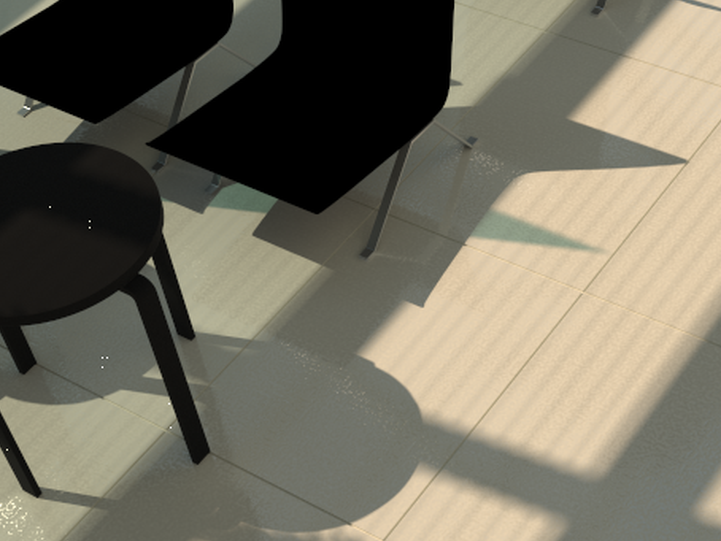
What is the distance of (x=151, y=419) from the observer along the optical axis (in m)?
4.31

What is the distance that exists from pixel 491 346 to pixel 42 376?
4.74 ft

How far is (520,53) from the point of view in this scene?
542 centimetres

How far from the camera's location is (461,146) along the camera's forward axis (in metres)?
5.07

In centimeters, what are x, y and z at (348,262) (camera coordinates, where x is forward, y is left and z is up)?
(471, 4, 2)

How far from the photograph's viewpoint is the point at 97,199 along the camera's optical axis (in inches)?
153

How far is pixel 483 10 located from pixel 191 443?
93.5 inches

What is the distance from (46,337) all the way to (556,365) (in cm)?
168

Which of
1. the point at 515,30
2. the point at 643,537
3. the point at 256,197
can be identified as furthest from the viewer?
the point at 515,30

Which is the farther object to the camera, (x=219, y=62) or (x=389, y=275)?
(x=219, y=62)

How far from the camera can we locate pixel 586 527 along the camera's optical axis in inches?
151

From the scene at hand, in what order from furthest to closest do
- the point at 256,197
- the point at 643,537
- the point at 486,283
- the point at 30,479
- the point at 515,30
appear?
the point at 515,30 → the point at 256,197 → the point at 486,283 → the point at 30,479 → the point at 643,537

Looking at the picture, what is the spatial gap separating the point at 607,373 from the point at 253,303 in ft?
3.92

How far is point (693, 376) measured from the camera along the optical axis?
418 cm

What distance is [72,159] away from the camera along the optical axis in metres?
4.01

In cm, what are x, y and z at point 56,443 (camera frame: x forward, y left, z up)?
(429, 94, -54)

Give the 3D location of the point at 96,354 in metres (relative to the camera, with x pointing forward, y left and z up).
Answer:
(4.54, 0.86, -0.28)

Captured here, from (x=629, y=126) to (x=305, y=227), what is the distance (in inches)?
47.8

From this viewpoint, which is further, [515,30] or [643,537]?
[515,30]

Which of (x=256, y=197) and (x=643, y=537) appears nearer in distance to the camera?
(x=643, y=537)

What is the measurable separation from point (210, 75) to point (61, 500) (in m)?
2.03

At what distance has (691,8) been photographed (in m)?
5.49

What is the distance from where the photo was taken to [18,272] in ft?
12.2
